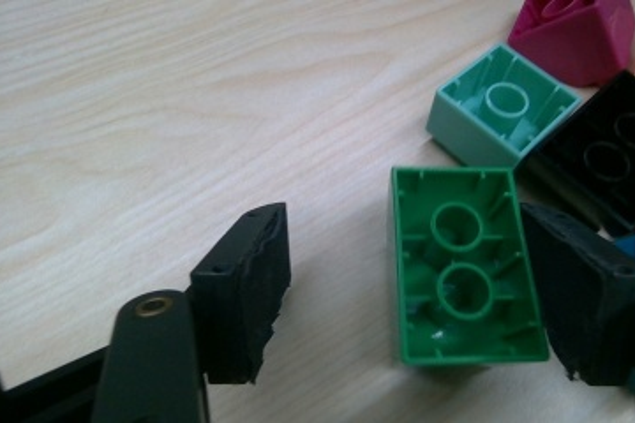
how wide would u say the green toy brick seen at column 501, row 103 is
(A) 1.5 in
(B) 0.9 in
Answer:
A
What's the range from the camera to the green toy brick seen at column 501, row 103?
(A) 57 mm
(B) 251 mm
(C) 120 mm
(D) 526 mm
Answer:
C
